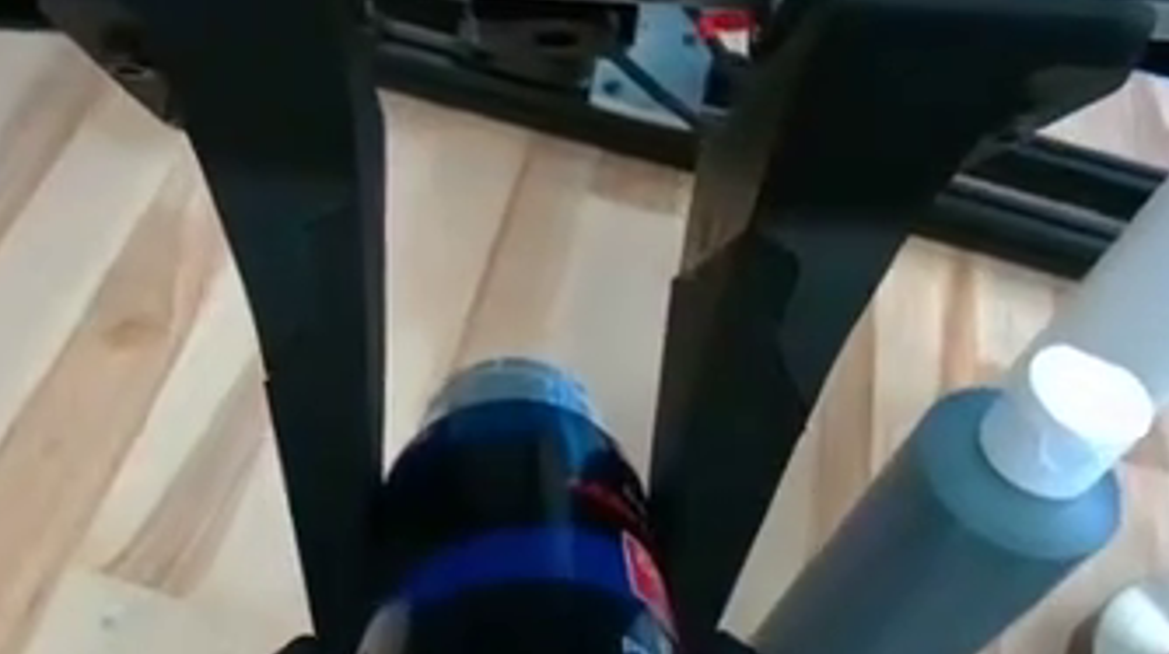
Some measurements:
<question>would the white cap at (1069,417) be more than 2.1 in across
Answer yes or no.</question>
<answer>no</answer>
